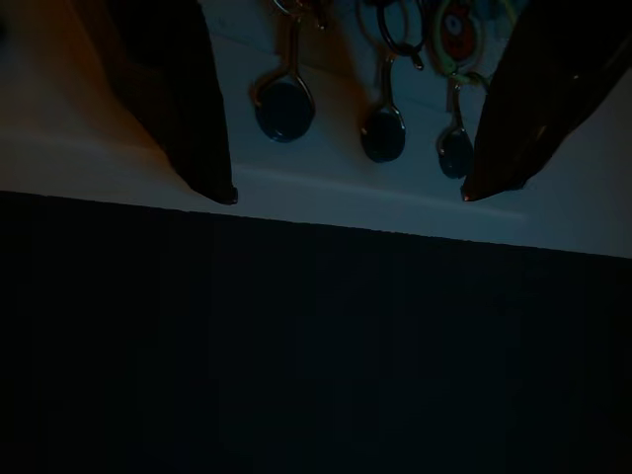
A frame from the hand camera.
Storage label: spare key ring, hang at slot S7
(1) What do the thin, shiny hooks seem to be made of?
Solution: Metal
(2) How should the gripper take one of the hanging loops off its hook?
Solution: Lift it gently up and off
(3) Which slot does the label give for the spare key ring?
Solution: S7
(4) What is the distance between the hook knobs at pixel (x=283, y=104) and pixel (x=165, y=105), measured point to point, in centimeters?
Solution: 5.7 cm.
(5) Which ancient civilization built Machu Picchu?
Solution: The Inca
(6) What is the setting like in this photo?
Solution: It is a very dimly lit scene with a pale surface above a dark area.
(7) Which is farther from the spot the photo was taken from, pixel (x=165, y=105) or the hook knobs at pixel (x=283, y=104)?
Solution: The hook knobs at pixel (x=283, y=104).
